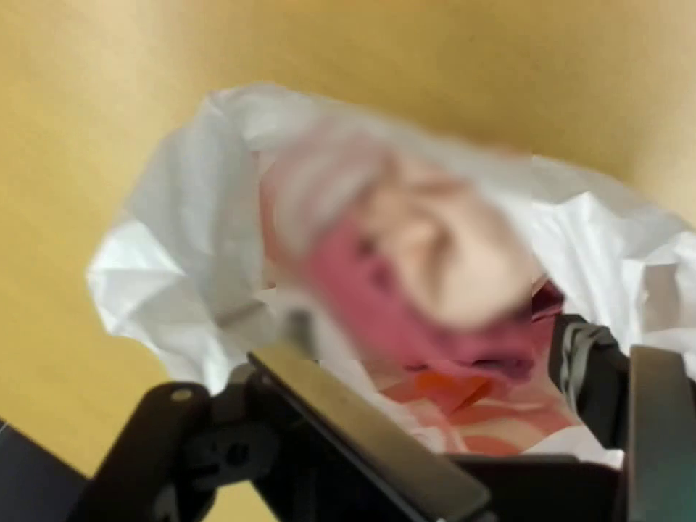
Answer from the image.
measured depth of pixel 127,53 = 501 mm
farthest of pixel 59,64 and pixel 32,268 = pixel 32,268
pixel 613,477 depth value = 92 mm
viewer distance to pixel 142,353 = 662 mm
line length pixel 636,188 to pixel 551,92 = 103 mm
depth of pixel 551,92 = 418 mm
d(pixel 127,53, pixel 59,64) = 81 mm
